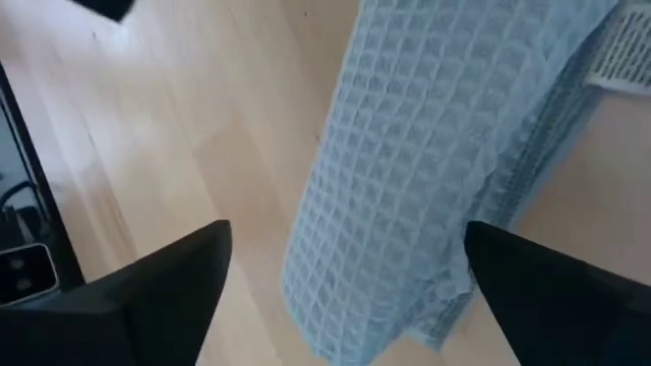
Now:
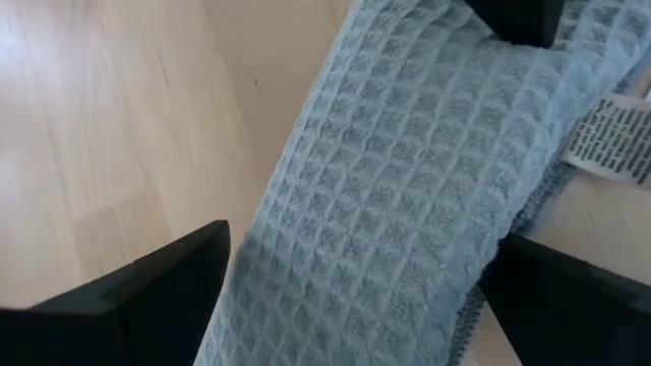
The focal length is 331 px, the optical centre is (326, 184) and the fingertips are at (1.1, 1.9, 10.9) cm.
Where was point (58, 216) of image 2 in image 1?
[183, 145]
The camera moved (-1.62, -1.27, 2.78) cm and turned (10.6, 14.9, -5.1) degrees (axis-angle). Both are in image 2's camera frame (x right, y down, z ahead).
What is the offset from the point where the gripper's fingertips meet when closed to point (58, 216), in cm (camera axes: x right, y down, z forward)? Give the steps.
In image 1: (183, 145)
Lens distortion: small
Corrected for the turn = (183, 145) rotated by (-10.6, -14.9, 5.1) degrees = (69, 187)
Parallax in y = 187 - 216 = -29 px
Pixels from centre = 187 - 184 = 3 px
Depth = (focal length * move down - pixels from centre * move ahead) / parallax = (331 * (-1.27) - 3 * 2.78) / (-29) = (-420.37 - 8.34) / (-29) = -428.71 / (-29) = 14.8 cm
Right of the camera: about -12.2 cm
Down from the camera: about 1.4 cm
Offset = (right, down, depth) - fingertips = (-12.2, 1.4, 14.8) - (1.1, 1.9, 10.9) = (-13.3, -0.5, 3.9) cm
Would the fingertips close on that exact spot? no
